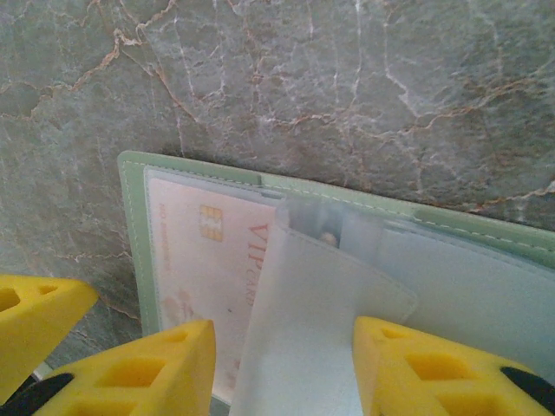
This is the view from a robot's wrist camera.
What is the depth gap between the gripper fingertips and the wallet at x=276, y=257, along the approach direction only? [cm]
1.9 cm in the pointing direction.
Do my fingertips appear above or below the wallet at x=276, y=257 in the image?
The fingertips appear below the wallet at x=276, y=257 in the image.
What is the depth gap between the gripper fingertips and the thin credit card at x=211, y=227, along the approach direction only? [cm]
2.7 cm in the pointing direction.
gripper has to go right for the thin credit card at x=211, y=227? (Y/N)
N.
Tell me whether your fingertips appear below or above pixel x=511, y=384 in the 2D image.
The fingertips appear above pixel x=511, y=384 in the 2D image.
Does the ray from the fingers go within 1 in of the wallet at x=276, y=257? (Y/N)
Y.
